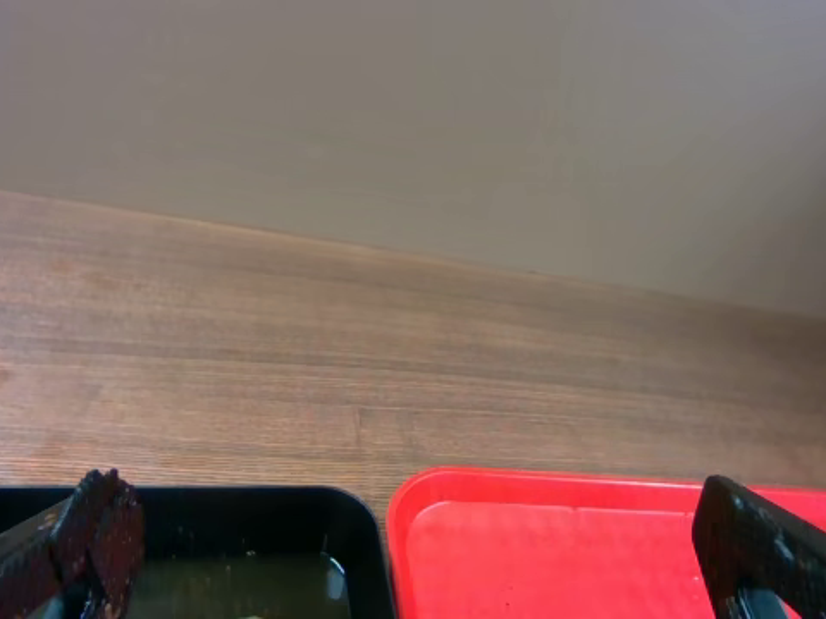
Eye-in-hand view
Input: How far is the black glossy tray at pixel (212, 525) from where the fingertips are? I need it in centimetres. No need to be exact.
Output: 20 cm
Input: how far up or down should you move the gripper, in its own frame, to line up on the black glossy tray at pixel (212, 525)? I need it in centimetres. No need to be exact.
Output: down: 13 cm
